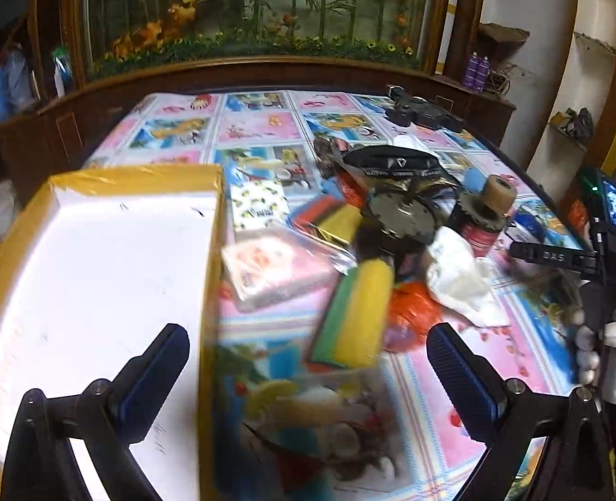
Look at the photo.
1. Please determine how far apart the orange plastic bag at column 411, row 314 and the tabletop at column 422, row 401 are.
67 mm
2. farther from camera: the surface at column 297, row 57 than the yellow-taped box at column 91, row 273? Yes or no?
Yes
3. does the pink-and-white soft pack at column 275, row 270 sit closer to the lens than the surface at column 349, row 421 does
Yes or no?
No
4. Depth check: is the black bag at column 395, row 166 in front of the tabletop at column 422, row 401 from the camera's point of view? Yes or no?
No
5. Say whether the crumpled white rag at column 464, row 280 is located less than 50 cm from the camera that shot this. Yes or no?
Yes
